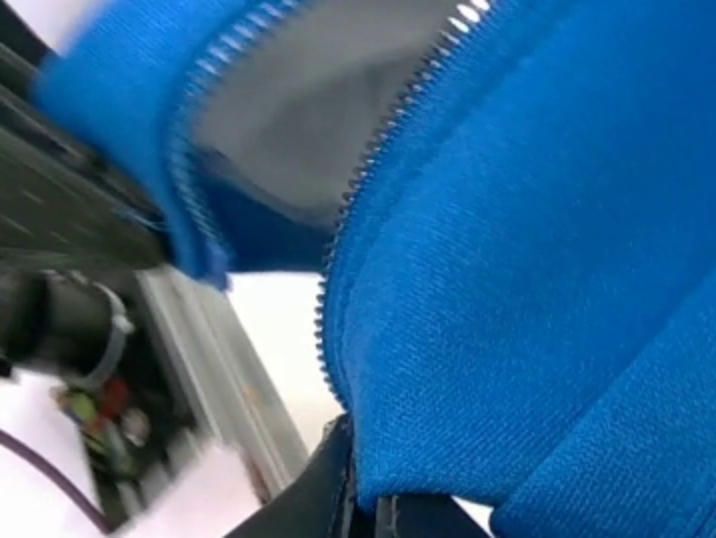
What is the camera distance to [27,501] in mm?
554

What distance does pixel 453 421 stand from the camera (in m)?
0.115

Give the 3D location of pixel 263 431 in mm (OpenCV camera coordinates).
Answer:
(-50, 87, 416)

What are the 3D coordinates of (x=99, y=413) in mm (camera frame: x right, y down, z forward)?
(-170, 96, 521)

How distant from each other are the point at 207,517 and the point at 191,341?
0.361 ft

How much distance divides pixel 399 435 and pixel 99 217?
0.069m

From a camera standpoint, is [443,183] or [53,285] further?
[53,285]

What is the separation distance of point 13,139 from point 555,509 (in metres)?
0.109

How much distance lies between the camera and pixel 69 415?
0.531 metres

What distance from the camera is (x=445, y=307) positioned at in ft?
0.395

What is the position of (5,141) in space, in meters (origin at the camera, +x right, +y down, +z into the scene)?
(-0.060, -0.022, 0.141)

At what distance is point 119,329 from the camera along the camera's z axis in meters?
0.511

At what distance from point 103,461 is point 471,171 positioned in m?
0.442

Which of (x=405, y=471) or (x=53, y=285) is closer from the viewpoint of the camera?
(x=405, y=471)

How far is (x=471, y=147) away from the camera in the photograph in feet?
0.416

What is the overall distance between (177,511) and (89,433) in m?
0.110

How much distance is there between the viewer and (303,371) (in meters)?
0.409

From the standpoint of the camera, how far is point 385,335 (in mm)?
121

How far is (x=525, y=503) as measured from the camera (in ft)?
0.368
